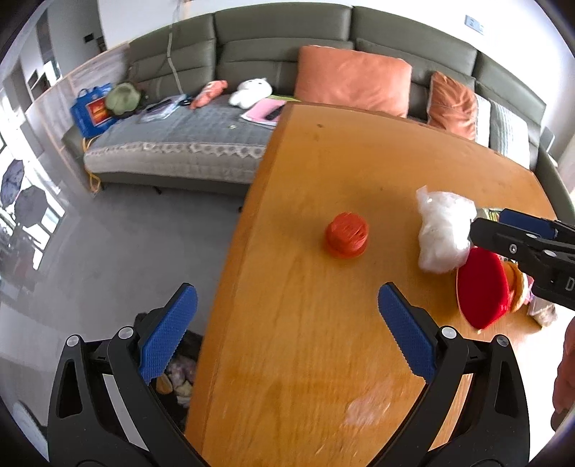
(1) Could you check if the grey-green sofa @ <251, 46> is closer to the camera than 500 mm?
Solution: No
(2) Check whether the distance from the camera to pixel <289, 142> exceeds 500 mm.
Solution: No
(3) Figure out whether the wooden table @ <323, 151> or the crumpled white plastic bag @ <443, 233> is nearer the camera.
Solution: The crumpled white plastic bag
(4) Which is at less depth: the orange bottle cap @ <346, 235> or pixel <141, 193>?
Solution: The orange bottle cap @ <346, 235>
(5) depth of pixel <122, 298>
Solution: 822 mm
(6) Which is nearest the camera out of pixel <392, 405> and pixel <467, 276>?
Solution: Pixel <392, 405>
(7) what's the real distance the wooden table @ <323, 151> to the grey-green sofa @ <251, 46>
Solution: 1036 mm
